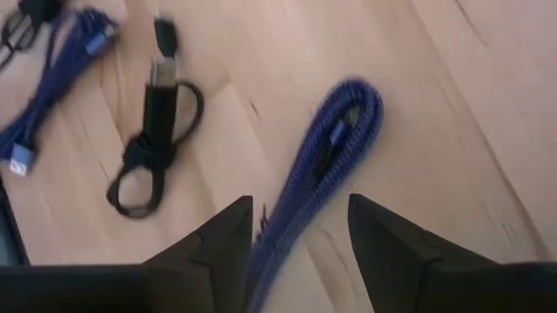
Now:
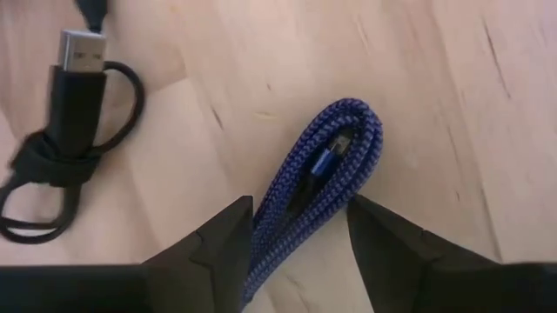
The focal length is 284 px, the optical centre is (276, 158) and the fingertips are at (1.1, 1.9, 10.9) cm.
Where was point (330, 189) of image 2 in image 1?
[342, 157]
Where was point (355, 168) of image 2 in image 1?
[361, 138]
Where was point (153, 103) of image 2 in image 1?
[209, 106]
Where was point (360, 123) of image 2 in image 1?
[363, 99]
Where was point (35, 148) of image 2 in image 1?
[136, 142]
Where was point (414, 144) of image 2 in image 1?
[414, 104]
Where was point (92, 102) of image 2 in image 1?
[170, 107]
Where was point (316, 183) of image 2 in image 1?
[334, 150]
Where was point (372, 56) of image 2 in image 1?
[365, 42]
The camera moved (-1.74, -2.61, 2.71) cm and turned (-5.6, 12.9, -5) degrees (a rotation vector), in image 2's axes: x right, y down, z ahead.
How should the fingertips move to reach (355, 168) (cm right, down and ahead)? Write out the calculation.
Match in image 1: (361, 138)
Lens distortion: small
Corrected for the turn = (361, 138) rotated by (5.6, -12.9, 5) degrees = (298, 116)
Disparity in x = 298 − 355 = -57 px
Pixels from centre = 298 − 276 = 22 px
Depth = (focal length × move right − pixels from centre × move ahead) / disparity = (284 × (-1.74) − 22 × 2.71) / (-57) = (-494.16 − 59.62) / (-57) = -553.78 / (-57) = 9.7 cm
Right of the camera = (x − centre x) × depth / focal length = (355 − 276) × 9.7 / 284 = 2.7 cm
Down from the camera = (y − centre y) × depth / focal length = (168 − 158) × 9.7 / 284 = 0.3 cm
From the fingertips = (right, down, depth) − fingertips = (2.7, 0.3, 9.7) − (1.1, 1.9, 10.9) = (1.6, -1.6, -1.2) cm
Between the fingers? no
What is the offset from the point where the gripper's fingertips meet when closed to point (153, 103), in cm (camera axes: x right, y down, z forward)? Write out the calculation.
Match in image 1: (209, 106)
Lens distortion: small
Corrected for the turn = (209, 106) rotated by (5.6, -12.9, 5) degrees = (141, 62)
Disparity in y = 62 − 103 = -41 px
Pixels from centre = 62 − 158 = -96 px
Depth = (focal length × move down − pixels from centre × move ahead) / disparity = (284 × (-2.61) − (-96) × 2.71) / (-41) = (-741.24 − (-260.16)) / (-41) = -481.08 / (-41) = 11.7 cm
Right of the camera = (x − centre x) × depth / focal length = (153 − 276) × 11.7 / 284 = -5.1 cm
Down from the camera = (y − centre y) × depth / focal length = (103 − 158) × 11.7 / 284 = -2.3 cm
From the fingertips = (right, down, depth) − fingertips = (-5.1, -2.3, 11.7) − (1.1, 1.9, 10.9) = (-6.2, -4.2, 0.8) cm
Between the fingers? no
